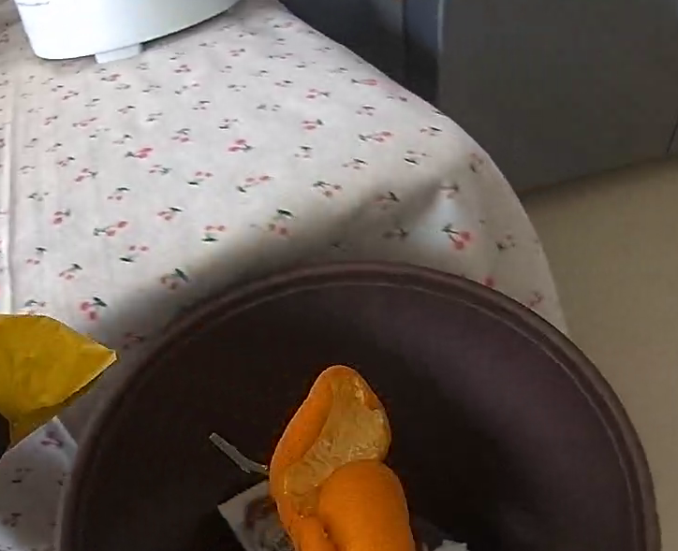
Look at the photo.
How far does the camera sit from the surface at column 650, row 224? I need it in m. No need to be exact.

0.72 meters

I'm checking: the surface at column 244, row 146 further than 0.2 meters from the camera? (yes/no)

yes

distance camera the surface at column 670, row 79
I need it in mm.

651 millimeters

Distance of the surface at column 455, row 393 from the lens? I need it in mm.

319 millimeters

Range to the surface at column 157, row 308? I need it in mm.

266 millimeters

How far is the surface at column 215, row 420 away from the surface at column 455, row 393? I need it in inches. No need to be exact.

5 inches

